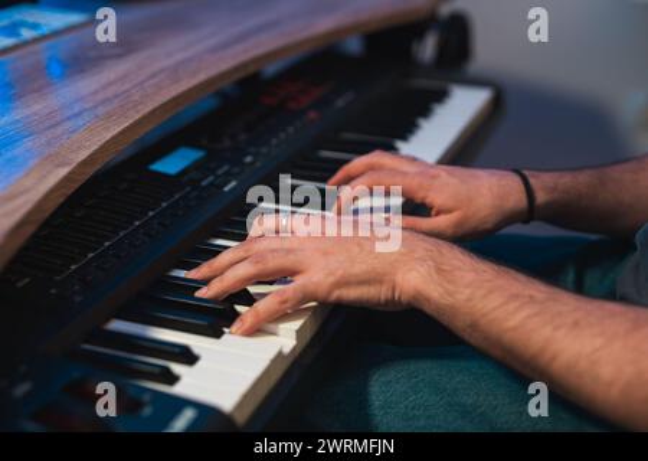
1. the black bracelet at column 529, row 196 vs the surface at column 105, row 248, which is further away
The black bracelet at column 529, row 196
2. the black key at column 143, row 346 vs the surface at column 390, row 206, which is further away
The surface at column 390, row 206
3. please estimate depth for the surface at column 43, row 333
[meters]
0.822 m
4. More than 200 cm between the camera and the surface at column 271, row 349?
No
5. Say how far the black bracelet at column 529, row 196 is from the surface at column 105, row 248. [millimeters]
403 mm
